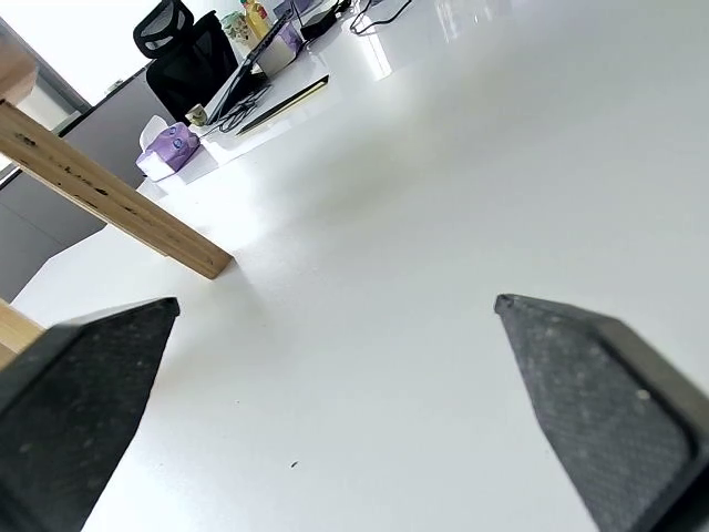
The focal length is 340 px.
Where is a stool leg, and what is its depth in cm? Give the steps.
Location: (111, 211)
Endpoints: (94, 214), (119, 179)
Size in the image = sqrt((119 - 94)^2 + (214 - 179)^2) = 43 px
True size ≈ 3.5 cm
Depth = focal length * true size / size in the image = 340 * 3.5 / 43 = 27.7 cm
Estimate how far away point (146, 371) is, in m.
0.081
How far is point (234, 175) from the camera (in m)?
0.536
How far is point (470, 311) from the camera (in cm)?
18.5
